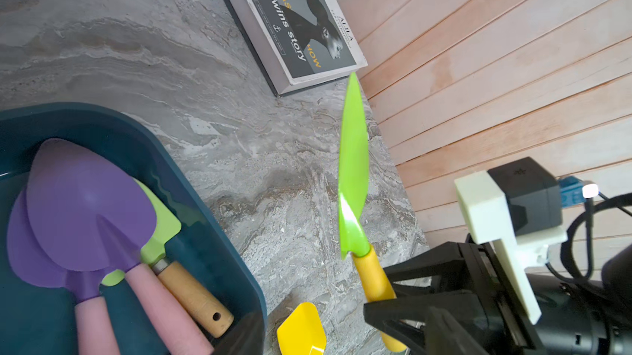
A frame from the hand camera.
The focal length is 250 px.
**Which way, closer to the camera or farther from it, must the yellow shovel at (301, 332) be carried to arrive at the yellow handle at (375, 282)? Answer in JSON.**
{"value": "closer"}

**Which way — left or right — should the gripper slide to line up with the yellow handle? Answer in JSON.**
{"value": "right"}

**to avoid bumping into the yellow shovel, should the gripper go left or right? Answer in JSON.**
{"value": "right"}

